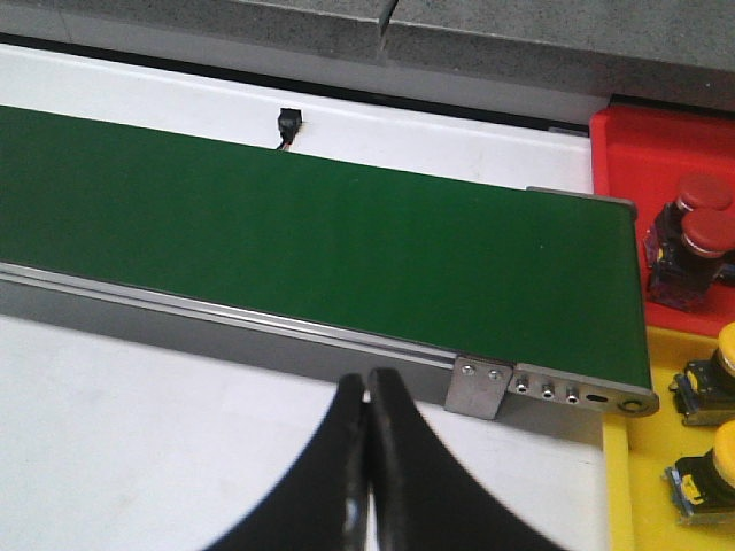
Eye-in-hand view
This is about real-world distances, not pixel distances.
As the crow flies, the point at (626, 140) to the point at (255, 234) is 38cm.
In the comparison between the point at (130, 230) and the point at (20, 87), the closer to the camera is the point at (130, 230).
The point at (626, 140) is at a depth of 55cm.
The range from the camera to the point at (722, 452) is 29cm.
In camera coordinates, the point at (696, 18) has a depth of 53cm.
